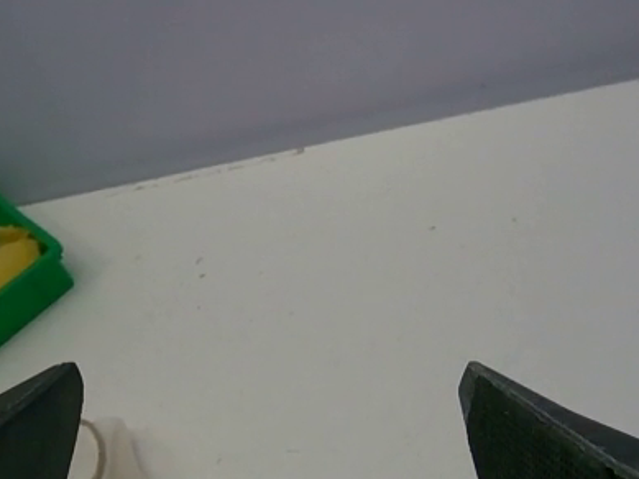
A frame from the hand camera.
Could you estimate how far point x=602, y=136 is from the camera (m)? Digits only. 0.667
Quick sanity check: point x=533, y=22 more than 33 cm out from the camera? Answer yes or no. Yes.
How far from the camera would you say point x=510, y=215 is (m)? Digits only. 0.623
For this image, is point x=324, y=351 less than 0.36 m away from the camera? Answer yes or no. No.
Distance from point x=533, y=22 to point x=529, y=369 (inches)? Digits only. 16.0
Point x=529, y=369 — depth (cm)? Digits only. 49.6
